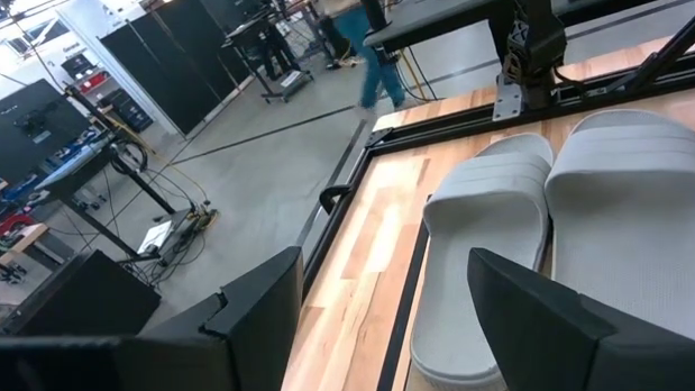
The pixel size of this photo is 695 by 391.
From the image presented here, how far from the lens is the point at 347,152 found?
3.029 m

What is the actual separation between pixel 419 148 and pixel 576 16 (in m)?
0.465

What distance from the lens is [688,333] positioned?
197mm

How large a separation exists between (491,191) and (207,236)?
3160mm

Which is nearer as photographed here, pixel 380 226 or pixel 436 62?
pixel 380 226

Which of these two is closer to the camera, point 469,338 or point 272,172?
point 469,338

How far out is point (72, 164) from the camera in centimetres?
263.7

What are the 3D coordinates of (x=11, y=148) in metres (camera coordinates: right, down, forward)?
(-2.281, -0.316, 2.493)

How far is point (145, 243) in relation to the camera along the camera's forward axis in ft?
10.735

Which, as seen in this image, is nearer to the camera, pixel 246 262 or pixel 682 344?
pixel 682 344

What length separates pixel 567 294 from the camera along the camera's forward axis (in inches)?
2.87

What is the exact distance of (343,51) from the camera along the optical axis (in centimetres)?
499.4

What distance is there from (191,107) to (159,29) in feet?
3.502

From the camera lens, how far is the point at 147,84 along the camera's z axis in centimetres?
502.1

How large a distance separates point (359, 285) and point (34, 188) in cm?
323.1

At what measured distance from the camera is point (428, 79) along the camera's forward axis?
330.3 centimetres

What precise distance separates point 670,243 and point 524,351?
236mm

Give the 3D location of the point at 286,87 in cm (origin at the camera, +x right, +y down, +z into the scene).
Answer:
(-81.0, -144.9, 490.0)

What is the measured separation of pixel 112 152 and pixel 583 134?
325.2 centimetres

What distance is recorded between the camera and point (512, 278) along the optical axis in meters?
0.082

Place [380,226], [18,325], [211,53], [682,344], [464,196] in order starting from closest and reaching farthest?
[682,344] < [464,196] < [380,226] < [18,325] < [211,53]

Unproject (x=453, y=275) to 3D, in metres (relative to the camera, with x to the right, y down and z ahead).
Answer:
(0.088, 0.067, 0.302)

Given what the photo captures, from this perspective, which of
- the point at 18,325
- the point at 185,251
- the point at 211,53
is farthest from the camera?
the point at 211,53
